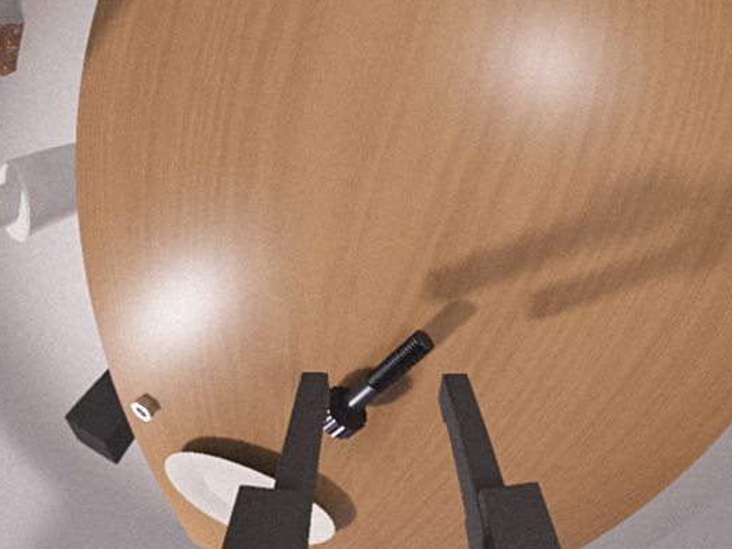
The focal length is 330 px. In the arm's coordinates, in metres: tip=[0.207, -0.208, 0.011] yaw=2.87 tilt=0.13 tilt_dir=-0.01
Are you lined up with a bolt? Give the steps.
Bolt: pixel (372, 386)
Spot straight below the gripper: (391, 334)
Gap right in the image ≈ -0.009 m
Gap up in the image ≈ -0.024 m
Image right, in the arm's axes = (cos(yaw), sin(yaw)) = (cos(2.87), sin(2.87)) = (-0.963, 0.268)
Image up, in the arm's axes = (-sin(yaw), cos(yaw)) = (-0.268, -0.963)
Move = gap right * image right + gap up * image up = -0.009 * (-0.963, 0.268) + (-0.024) * (-0.268, -0.963) = (0.015, 0.021) m
Target = tip + move = (0.207, -0.208) + (0.015, 0.021) = (0.222, -0.187) m
Distance to move = sqrt(0.015^2 + 0.021^2) = 0.026 m
Lined up (within 0.02 m)? 0.026 >= 0.02, so no
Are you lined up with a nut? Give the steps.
Nut: pixel (145, 407)
Spot straight below the gripper: (391, 334)
Gap right in the image ≈ -0.262 m
Gap up in the image ≈ -0.120 m
Image right, in the arm's axes = (cos(yaw), sin(yaw)) = (cos(2.87), sin(2.87)) = (-0.963, 0.268)
Image up, in the arm's axes = (-sin(yaw), cos(yaw)) = (-0.268, -0.963)
Move = gap right * image right + gap up * image up = -0.262 * (-0.963, 0.268) + (-0.120) * (-0.268, -0.963) = (0.284, 0.045) m
Target = tip + move = (0.207, -0.208) + (0.284, 0.045) = (0.491, -0.163) m
Distance to move = sqrt(0.284^2 + 0.045^2) = 0.288 m
Lined up (within 0.02 m)? 0.288 >= 0.02, so no
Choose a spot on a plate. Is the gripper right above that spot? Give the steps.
Plate: pixel (222, 488)
Spot straight below the gripper: (391, 334)
Gap right in the image ≈ -0.216 m
Gap up in the image ≈ -0.282 m
Image right, in the arm's axes = (cos(yaw), sin(yaw)) = (cos(2.87), sin(2.87)) = (-0.963, 0.268)
Image up, in the arm's axes = (-sin(yaw), cos(yaw)) = (-0.268, -0.963)
Move = gap right * image right + gap up * image up = -0.216 * (-0.963, 0.268) + (-0.282) * (-0.268, -0.963) = (0.284, 0.214) m
Target = tip + move = (0.207, -0.208) + (0.284, 0.214) = (0.491, 0.006) m
Distance to move = sqrt(0.284^2 + 0.214^2) = 0.356 m
Lined up (within 0.02 m)? 0.356 >= 0.02, so no
